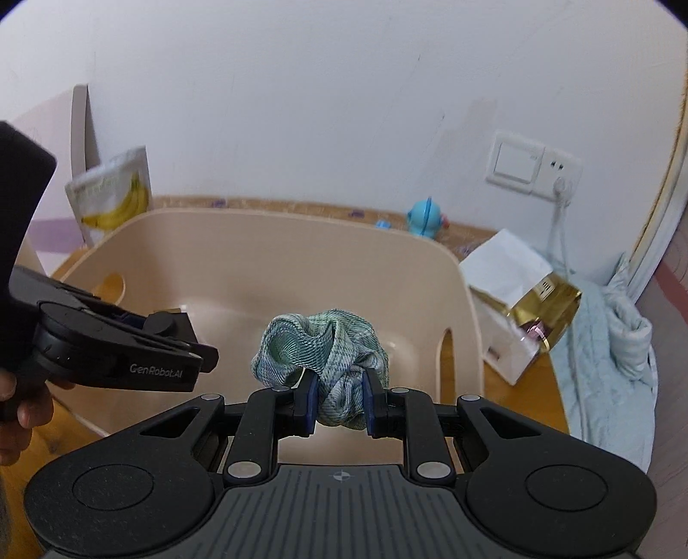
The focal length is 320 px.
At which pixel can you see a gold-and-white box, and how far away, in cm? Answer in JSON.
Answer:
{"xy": [529, 310], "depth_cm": 26.5}

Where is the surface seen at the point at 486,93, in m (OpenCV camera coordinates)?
(0.217, -0.313, 0.371)

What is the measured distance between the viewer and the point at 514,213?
0.491 meters

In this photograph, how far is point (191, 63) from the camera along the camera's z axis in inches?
15.16

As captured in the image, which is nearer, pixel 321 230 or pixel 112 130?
pixel 321 230

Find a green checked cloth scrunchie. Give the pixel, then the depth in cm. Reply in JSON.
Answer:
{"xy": [323, 353], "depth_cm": 13.8}

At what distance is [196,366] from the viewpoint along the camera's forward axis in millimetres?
144

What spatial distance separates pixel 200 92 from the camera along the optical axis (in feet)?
1.386

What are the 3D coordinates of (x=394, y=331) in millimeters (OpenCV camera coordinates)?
(50, 28, 304)

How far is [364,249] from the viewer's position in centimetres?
26.5

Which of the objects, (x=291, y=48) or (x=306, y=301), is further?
(x=291, y=48)

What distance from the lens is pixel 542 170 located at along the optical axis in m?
0.424

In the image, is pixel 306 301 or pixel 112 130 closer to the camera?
pixel 306 301

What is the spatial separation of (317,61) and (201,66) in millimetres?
200

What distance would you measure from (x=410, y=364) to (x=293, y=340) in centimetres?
17.1

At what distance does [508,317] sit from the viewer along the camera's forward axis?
0.876ft

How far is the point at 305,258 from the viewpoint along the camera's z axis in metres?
0.281

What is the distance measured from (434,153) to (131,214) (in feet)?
1.520

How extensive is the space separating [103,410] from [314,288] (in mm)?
234
